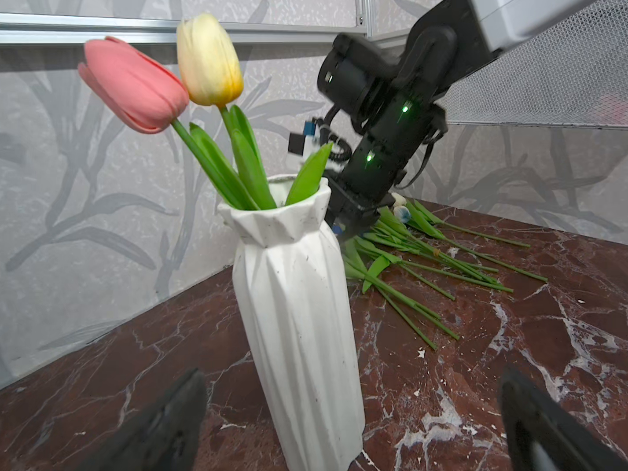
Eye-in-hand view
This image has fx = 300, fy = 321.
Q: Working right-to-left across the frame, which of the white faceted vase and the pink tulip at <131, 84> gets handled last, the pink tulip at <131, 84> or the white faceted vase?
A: the pink tulip
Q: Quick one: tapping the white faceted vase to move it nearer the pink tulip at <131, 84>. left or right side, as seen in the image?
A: right
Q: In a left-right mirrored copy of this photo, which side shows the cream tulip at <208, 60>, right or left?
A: right
